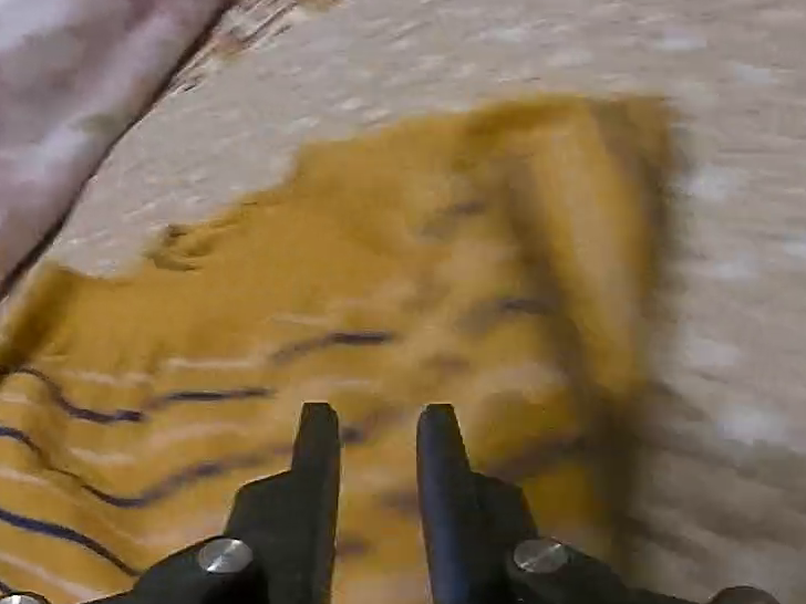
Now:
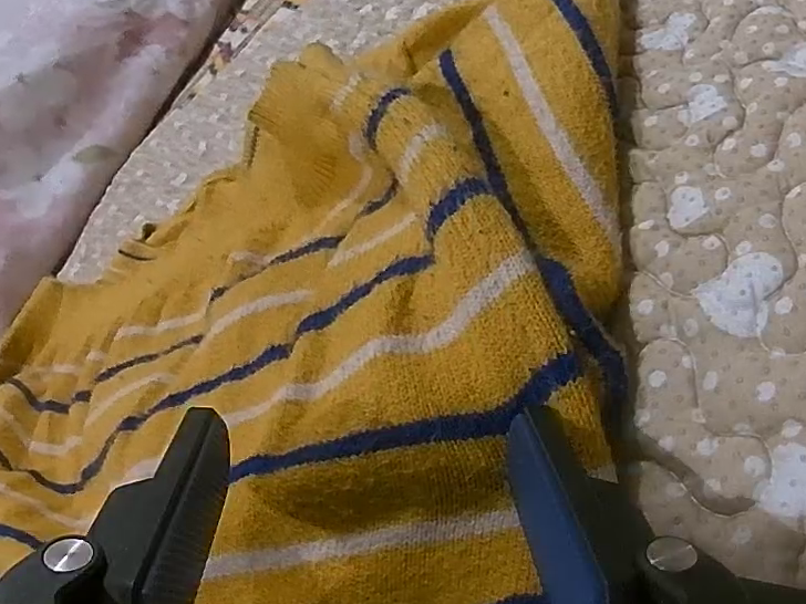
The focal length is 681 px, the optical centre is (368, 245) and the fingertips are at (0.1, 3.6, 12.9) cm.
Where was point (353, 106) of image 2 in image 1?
[416, 199]
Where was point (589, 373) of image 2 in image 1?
[597, 462]
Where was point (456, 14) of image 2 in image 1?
[518, 112]
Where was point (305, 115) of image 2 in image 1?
[363, 189]
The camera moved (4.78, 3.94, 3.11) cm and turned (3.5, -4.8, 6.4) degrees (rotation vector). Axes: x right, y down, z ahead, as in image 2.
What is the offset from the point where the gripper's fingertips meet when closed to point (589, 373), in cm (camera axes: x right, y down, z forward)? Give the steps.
In image 1: (597, 462)
Lens distortion: too large to triangulate
Depth by eye ≈ 11.7 cm
Right of the camera ≈ 4.0 cm
Down from the camera ≈ 2.3 cm
Offset = (right, down, depth) - fingertips = (4.0, 2.3, 11.7) - (0.1, 3.6, 12.9) = (3.9, -1.3, -1.2) cm
Is that point where the fingertips would close? maybe
